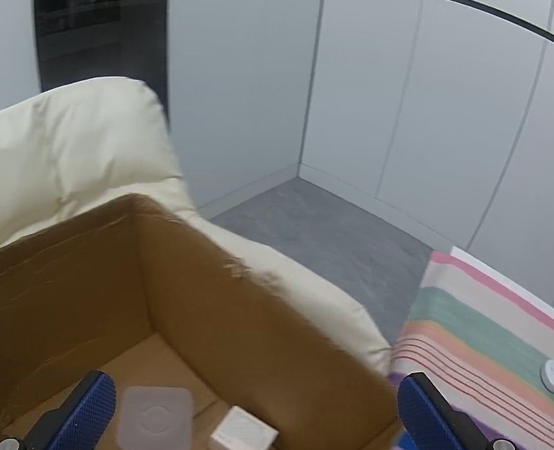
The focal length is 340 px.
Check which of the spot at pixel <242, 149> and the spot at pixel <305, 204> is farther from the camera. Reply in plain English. Of the spot at pixel <242, 149> and the spot at pixel <305, 204>, the one with the larger depth is the spot at pixel <305, 204>.
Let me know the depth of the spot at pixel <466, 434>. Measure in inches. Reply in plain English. In camera coordinates, the spot at pixel <466, 434> has a depth of 2.5 inches.
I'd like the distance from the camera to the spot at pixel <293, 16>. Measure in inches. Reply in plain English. From where the picture was taken, the spot at pixel <293, 16> is about 45.4 inches away.
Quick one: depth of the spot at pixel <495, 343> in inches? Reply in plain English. Relative to the camera, the spot at pixel <495, 343> sits at a depth of 16.4 inches.
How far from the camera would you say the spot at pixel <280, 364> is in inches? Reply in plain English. Along the camera's viewing axis, the spot at pixel <280, 364> is 9.5 inches out.
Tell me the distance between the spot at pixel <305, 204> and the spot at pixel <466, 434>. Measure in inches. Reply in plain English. The spot at pixel <466, 434> lies at a distance from the spot at pixel <305, 204> of about 57.6 inches.
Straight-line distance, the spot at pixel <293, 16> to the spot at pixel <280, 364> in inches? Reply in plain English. The distance of the spot at pixel <293, 16> from the spot at pixel <280, 364> is about 51.5 inches.
